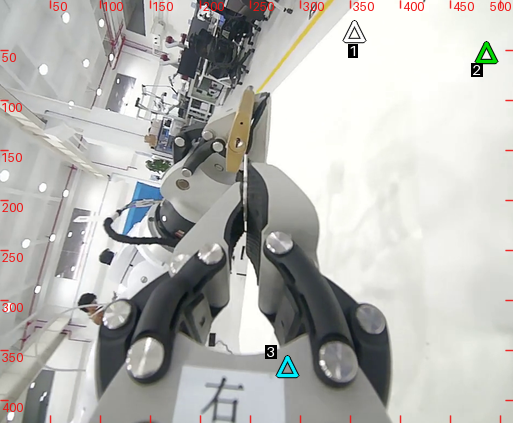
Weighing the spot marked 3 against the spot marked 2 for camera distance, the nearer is the spot marked 3.
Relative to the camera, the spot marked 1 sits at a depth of 354 millimeters.
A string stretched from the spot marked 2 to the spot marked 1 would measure 214 millimeters.
